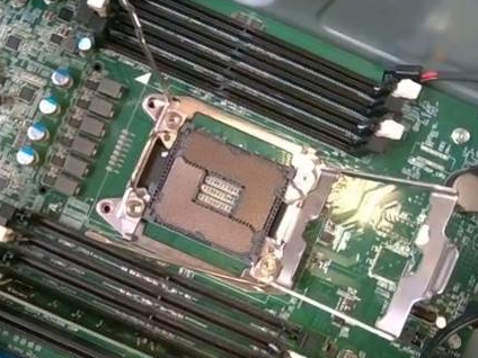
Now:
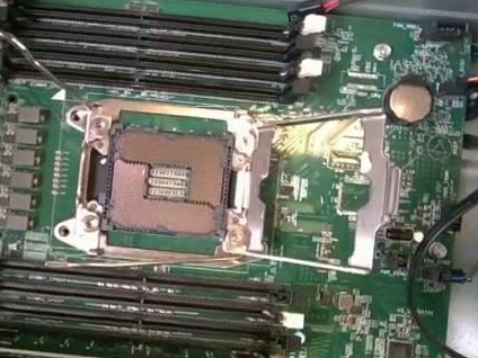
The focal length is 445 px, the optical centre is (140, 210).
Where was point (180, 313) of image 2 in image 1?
[190, 321]
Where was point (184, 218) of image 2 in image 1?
[223, 233]
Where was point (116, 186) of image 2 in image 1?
[170, 181]
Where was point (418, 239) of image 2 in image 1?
[440, 324]
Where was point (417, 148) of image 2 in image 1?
[464, 237]
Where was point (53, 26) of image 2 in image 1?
[158, 11]
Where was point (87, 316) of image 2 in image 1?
[102, 295]
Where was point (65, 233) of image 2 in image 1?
[106, 210]
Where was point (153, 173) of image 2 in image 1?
[208, 181]
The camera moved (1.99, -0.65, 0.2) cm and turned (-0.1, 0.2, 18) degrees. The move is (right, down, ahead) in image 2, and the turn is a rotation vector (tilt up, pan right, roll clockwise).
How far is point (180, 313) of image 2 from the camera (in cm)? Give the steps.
In image 1: (190, 321)
Lens distortion: small
Without the rotation = (190, 321) rotated by (0.1, -0.2, -18) degrees = (220, 300)
Shift in x = 220 - 180 = 40 px
Pixels from centre = 220 - 140 = 80 px
Depth = (focal length * move right - pixels from centre * move ahead) / shift = (445 * 1.99 - 80 * 0.2) / 40 = (885.55 - 16) / 40 = 869.55 / 40 = 21.7 cm
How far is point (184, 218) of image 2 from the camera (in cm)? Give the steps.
In image 1: (223, 233)
Lens distortion: small
Without the rotation = (223, 233) rotated by (0.1, -0.2, -18) degrees = (224, 206)
Shift in x = 224 - 184 = 40 px
Pixels from centre = 224 - 140 = 84 px
Depth = (focal length * move right - pixels from centre * move ahead) / shift = (445 * 1.99 - 84 * 0.2) / 40 = (885.55 - 16.8) / 40 = 868.75 / 40 = 21.7 cm
